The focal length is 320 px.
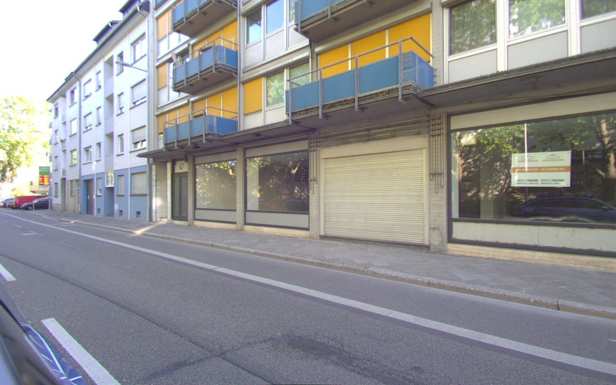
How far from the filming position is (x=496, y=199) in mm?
11821

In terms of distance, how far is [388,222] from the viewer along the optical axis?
8.90 metres

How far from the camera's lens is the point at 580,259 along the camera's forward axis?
6.20 m

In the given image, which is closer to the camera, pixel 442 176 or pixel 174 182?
pixel 442 176

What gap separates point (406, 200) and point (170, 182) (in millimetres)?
13169

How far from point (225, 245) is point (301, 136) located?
14.1 feet

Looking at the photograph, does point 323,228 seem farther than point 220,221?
No

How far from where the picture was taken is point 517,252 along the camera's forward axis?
6886 millimetres

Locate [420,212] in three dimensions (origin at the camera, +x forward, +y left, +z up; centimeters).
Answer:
(829, -304, -53)

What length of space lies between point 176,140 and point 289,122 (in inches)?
251

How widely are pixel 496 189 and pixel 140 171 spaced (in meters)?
19.1

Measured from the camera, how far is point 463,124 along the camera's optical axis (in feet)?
24.9

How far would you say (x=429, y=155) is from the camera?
26.8ft

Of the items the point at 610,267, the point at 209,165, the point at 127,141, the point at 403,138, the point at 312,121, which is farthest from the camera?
the point at 127,141

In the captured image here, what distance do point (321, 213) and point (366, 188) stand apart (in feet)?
5.95

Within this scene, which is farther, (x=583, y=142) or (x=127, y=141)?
(x=127, y=141)

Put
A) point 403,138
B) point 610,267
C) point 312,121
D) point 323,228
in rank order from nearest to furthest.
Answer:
point 610,267 < point 403,138 < point 312,121 < point 323,228

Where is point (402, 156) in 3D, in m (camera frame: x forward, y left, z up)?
(8.65, -2.67, 0.92)

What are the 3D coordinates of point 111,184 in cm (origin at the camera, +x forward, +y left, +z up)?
(2375, 1419, 49)

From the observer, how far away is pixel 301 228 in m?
11.0

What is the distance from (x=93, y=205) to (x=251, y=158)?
21.9 m

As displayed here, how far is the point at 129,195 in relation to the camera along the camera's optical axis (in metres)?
21.1

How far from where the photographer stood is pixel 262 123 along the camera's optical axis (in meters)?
12.5
